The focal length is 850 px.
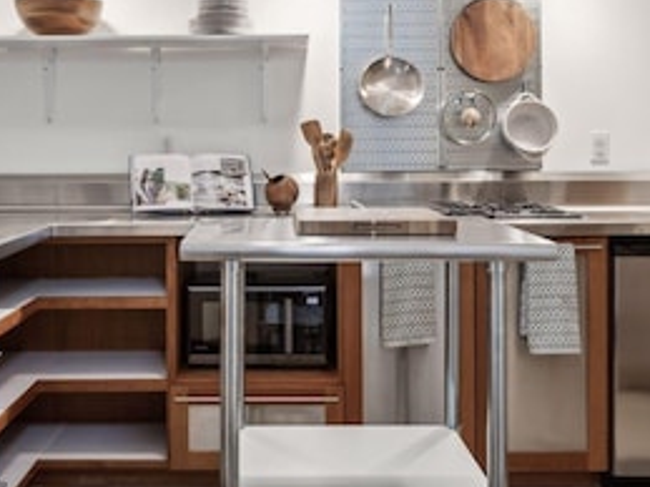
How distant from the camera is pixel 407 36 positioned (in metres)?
3.50

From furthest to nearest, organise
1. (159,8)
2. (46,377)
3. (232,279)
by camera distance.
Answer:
(159,8)
(46,377)
(232,279)

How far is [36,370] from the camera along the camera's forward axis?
9.63ft

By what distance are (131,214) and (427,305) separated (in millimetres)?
1249

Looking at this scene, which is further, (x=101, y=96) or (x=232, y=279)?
(x=101, y=96)

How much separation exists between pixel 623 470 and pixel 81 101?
247 centimetres

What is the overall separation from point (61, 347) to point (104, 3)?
1412mm

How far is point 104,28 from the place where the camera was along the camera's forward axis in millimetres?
3437

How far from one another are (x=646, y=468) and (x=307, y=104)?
1829mm

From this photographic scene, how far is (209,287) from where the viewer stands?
2994mm

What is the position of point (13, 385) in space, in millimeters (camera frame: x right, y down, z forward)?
(-1009, 453, 2743)

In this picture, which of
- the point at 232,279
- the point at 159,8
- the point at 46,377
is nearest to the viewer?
the point at 232,279

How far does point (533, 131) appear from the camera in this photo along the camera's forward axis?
141 inches

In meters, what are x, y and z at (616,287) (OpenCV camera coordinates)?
(0.97, 0.14, 2.97)

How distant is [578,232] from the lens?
2963mm

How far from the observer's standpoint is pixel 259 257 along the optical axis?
1646 millimetres

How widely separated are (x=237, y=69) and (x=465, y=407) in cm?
162

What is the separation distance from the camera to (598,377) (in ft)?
9.87

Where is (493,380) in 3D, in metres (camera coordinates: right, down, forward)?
(0.35, 0.28, 1.87)

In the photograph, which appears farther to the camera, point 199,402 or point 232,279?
point 199,402

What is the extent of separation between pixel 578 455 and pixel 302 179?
1.44 meters

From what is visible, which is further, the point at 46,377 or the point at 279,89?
the point at 279,89

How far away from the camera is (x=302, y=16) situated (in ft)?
11.4
